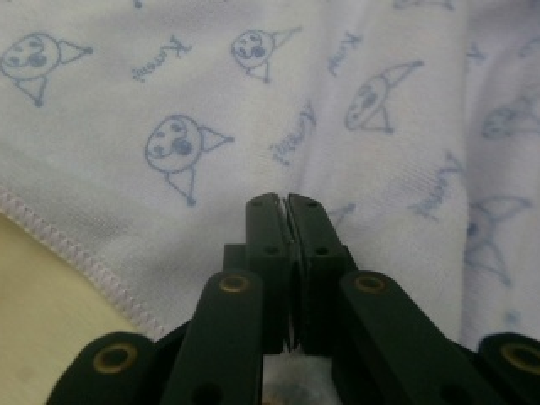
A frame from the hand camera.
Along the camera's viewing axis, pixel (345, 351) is 0.076 metres out.
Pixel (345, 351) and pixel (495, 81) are 0.183 metres apart.
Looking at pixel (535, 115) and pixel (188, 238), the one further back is pixel (535, 115).
